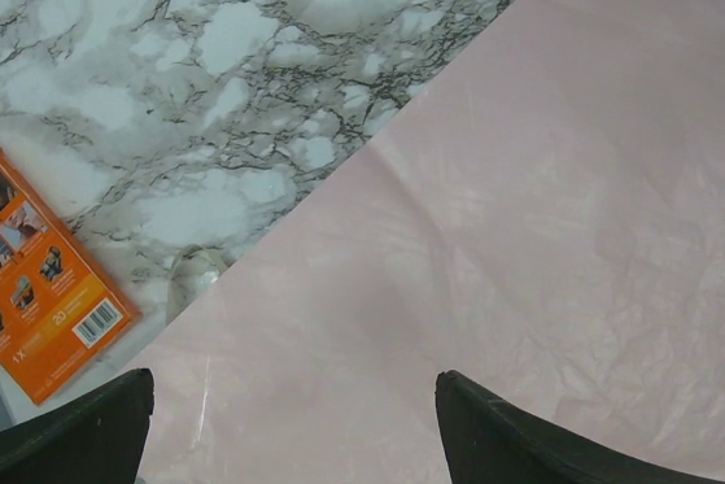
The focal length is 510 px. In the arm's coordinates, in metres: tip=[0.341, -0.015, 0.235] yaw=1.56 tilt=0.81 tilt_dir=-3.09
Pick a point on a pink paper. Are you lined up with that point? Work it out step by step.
Pink paper: pixel (524, 236)
Spot straight below the gripper: (327, 324)
Gap right in the image ≈ 0.135 m
Gap up in the image ≈ 0.059 m
Image right, in the arm's axes = (cos(yaw), sin(yaw)) = (cos(1.56), sin(1.56)) = (0.011, 1.000)
Image up, in the arm's axes = (-sin(yaw), cos(yaw)) = (-1.000, 0.011)
Move = gap right × image right + gap up × image up = 0.135 × (0.011, 1.000) + 0.059 × (-1.000, 0.011) = (-0.058, 0.136) m
Target = tip + move = (0.341, -0.015) + (-0.058, 0.136) = (0.283, 0.121) m
Distance to move = √((-0.058)² + 0.136²) = 0.148 m
Lined up (within 0.02 m)? 0.148 ≥ 0.02, so no
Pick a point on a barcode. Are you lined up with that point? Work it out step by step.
Barcode: pixel (100, 321)
Spot straight below the gripper: (327, 324)
Gap right in the image ≈ -0.157 m
Gap up in the image ≈ 0.003 m
Image right, in the arm's axes = (cos(yaw), sin(yaw)) = (cos(1.56), sin(1.56)) = (0.011, 1.000)
Image up, in the arm's axes = (-sin(yaw), cos(yaw)) = (-1.000, 0.011)
Move = gap right × image right + gap up × image up = -0.157 × (0.011, 1.000) + 0.003 × (-1.000, 0.011) = (-0.005, -0.157) m
Target = tip + move = (0.341, -0.015) + (-0.005, -0.157) = (0.336, -0.172) m
Distance to move = √((-0.005)² + (-0.157)²) = 0.157 m
Lined up (within 0.02 m)? 0.157 ≥ 0.02, so no
